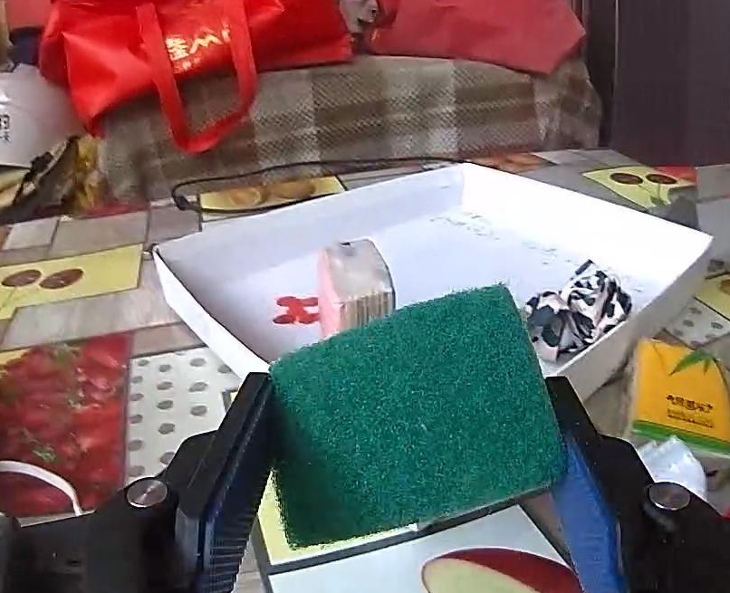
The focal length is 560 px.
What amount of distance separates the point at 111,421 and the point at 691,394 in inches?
11.03

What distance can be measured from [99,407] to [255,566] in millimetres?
139

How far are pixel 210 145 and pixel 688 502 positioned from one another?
685mm

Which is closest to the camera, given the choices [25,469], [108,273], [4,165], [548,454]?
[548,454]

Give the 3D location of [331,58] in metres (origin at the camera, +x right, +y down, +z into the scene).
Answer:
(-0.050, -0.327, 0.721)

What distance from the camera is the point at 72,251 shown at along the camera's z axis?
477mm

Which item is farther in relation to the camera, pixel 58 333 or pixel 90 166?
pixel 90 166

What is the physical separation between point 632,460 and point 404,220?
41.0 centimetres

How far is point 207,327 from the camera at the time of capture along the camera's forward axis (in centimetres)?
29.2

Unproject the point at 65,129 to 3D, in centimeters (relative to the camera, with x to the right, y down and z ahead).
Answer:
(-45.2, -23.8, 72.3)

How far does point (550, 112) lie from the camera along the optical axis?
0.750 metres

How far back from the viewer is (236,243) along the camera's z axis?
0.389 metres

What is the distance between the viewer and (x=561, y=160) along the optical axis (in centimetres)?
66.2

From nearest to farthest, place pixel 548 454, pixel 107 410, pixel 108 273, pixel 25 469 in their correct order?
pixel 548 454 → pixel 25 469 → pixel 107 410 → pixel 108 273

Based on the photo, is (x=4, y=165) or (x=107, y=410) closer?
(x=107, y=410)

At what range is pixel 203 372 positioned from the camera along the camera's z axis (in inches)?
11.98

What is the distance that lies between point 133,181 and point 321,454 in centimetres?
68.2

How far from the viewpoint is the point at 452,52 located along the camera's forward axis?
0.728 m

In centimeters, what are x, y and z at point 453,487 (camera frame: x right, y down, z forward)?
(1.5, 3.4, 9.5)

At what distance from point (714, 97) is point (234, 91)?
2.529 feet

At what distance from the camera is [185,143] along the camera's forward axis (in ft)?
2.170

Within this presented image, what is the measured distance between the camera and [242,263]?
39.4 cm

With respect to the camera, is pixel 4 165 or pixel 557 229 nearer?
pixel 557 229
